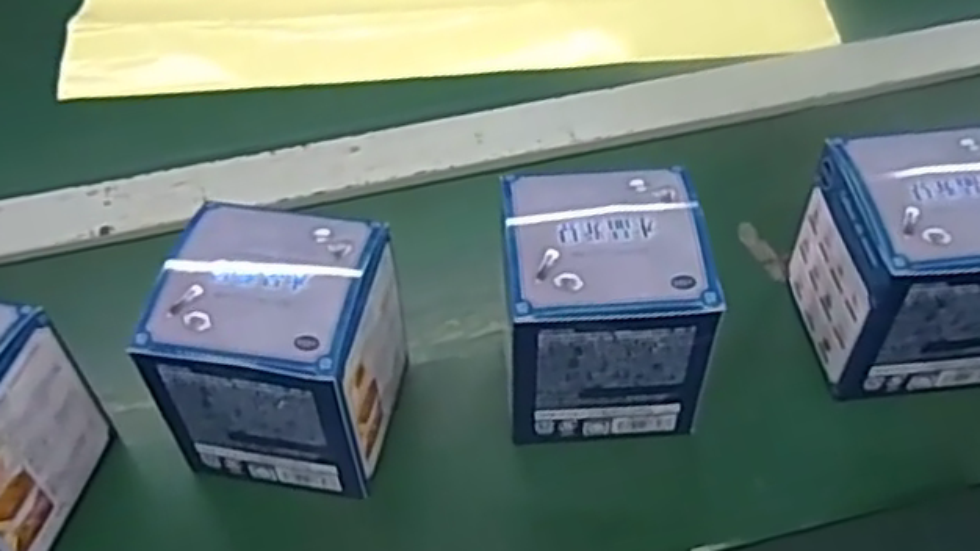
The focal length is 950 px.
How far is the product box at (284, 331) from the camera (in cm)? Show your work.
Edges: (268, 208), (268, 482)
Real size ≈ 11.5 cm
Apparent size = 482 − 208 = 274 px
Depth = focal length × real size ÷ apparent size = 950 × 11.5 ÷ 274 = 39.9 cm
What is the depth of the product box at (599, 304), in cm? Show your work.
Edges: (613, 170), (613, 437)
Real size ≈ 11.5 cm
Apparent size = 437 − 170 = 267 px
Depth = focal length × real size ÷ apparent size = 950 × 11.5 ÷ 267 = 40.9 cm
